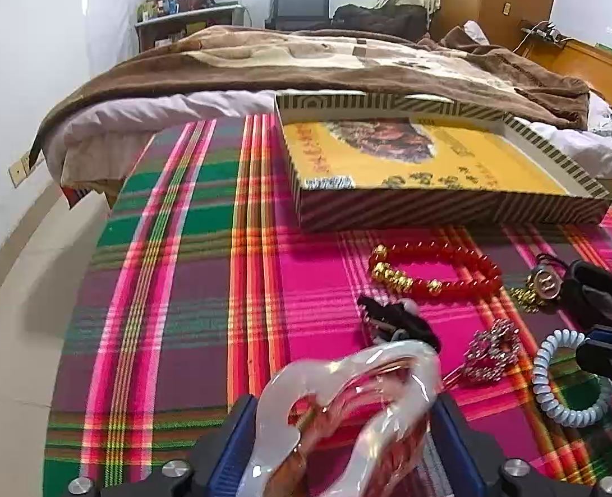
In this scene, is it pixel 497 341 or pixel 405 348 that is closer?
pixel 405 348

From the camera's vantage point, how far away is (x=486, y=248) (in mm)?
227

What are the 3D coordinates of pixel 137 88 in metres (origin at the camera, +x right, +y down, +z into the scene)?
(-0.367, -0.357, 0.624)

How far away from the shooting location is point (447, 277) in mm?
203

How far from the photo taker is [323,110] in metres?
0.396

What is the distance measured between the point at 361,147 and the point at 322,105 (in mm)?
100

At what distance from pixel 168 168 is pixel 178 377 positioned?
229mm

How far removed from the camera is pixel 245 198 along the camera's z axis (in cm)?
26.6

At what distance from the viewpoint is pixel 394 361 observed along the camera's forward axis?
0.112m

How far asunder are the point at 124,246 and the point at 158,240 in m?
0.028

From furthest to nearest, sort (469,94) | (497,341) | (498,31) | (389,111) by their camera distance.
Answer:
(498,31) > (469,94) > (389,111) > (497,341)

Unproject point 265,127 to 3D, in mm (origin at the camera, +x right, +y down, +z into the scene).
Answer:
(-50, -144, 389)

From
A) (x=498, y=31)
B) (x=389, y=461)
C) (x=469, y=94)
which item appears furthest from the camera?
(x=498, y=31)

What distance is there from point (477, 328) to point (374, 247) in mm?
85

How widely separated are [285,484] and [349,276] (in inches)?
5.17

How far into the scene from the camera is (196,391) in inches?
5.69

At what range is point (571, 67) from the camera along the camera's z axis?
133.2 cm

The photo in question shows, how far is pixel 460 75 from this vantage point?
43.02 inches

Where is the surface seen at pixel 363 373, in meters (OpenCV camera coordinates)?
(0.019, 0.042, 0.110)

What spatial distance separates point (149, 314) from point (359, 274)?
0.125 m

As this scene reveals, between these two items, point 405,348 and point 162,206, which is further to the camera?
point 162,206

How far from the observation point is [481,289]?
7.51 inches

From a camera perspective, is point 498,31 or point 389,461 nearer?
point 389,461
